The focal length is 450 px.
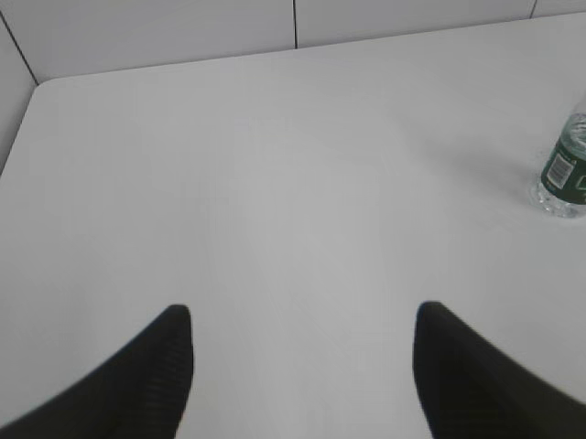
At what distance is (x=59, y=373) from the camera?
15.30 inches

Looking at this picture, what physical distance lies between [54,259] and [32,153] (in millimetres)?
191

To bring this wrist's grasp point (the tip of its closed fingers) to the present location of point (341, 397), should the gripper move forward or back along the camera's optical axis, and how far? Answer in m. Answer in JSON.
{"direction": "forward", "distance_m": 0.237}

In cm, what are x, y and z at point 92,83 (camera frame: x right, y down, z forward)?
(-30.1, -18.2, 68.2)

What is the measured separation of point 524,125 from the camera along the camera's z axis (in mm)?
553

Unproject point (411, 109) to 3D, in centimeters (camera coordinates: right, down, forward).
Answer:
(15.5, -12.5, 59.0)

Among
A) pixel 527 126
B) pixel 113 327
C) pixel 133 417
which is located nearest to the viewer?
pixel 133 417

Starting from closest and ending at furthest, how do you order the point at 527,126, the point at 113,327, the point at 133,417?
the point at 133,417, the point at 113,327, the point at 527,126

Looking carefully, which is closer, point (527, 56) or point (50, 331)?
point (50, 331)

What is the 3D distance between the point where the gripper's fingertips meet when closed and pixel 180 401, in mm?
34

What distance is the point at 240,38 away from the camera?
68.4 centimetres

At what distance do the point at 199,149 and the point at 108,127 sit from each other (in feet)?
0.460

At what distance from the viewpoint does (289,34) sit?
0.691m

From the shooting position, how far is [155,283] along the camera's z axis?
442 millimetres

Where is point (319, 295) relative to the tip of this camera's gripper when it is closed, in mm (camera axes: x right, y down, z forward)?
(21, 50, 298)

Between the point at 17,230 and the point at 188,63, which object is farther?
the point at 188,63

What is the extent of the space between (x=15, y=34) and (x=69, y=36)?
7.0 cm

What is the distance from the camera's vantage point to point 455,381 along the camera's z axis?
0.093 meters

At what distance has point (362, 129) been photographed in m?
0.571

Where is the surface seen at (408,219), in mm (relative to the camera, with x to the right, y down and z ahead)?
(121, 15, 470)

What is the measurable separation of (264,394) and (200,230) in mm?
187

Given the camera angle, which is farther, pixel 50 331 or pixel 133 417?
pixel 50 331

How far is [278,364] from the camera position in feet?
1.241

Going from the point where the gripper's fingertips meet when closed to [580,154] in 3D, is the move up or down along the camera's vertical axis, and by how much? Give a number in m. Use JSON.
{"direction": "up", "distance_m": 0.081}

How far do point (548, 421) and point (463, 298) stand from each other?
36.0 centimetres

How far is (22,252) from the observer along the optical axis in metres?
0.479

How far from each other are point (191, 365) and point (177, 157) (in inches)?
18.43
